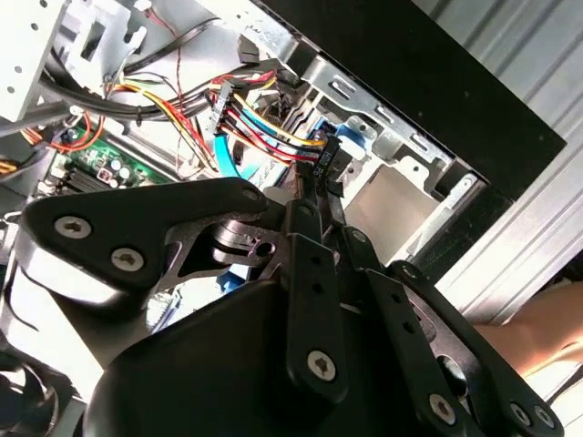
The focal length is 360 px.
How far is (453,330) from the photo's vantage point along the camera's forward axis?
10.2cm

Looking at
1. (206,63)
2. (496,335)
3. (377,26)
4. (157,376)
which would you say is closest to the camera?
(157,376)

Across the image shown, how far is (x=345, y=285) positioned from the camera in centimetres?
11.0

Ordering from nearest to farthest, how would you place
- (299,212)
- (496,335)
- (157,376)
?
1. (157,376)
2. (299,212)
3. (496,335)

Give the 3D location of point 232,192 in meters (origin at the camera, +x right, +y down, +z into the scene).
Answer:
(-0.017, -0.007, 0.107)

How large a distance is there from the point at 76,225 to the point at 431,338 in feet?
0.323

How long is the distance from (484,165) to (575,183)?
283 mm

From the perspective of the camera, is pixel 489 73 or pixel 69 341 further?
pixel 489 73

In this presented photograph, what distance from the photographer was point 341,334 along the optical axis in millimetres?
73

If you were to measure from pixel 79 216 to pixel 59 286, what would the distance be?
1.5cm

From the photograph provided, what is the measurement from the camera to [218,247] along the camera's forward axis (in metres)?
0.109

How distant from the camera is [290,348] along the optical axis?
0.211ft

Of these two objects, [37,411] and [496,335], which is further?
[496,335]

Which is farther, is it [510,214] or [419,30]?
[510,214]

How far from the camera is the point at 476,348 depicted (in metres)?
0.097

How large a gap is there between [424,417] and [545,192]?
394 mm

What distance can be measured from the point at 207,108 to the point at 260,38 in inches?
5.21

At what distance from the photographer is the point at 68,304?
2.63 inches

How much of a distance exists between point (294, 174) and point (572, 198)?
36.4cm

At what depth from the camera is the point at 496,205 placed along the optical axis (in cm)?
17.8

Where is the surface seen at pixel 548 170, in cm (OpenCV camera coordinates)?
(26.2, -4.7, 36.1)

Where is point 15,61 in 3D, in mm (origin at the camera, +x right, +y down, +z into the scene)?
(-118, -67, 153)

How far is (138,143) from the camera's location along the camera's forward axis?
324 millimetres
